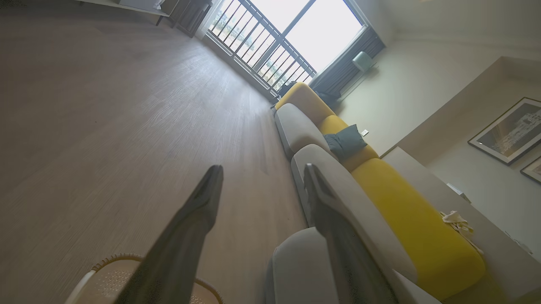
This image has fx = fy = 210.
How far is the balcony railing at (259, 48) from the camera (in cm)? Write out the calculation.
True size: about 73.7 cm
Edges: (243, 65), (277, 30)
Apparent size = sqrt((277 - 243)^2 + (65 - 30)^2) = 49 px
Depth = focal length * true size / apparent size = 210 * 73.7 / 49 = 315.9 cm
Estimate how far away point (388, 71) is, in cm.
282.0
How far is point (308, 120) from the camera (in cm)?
234.2
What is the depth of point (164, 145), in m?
0.92
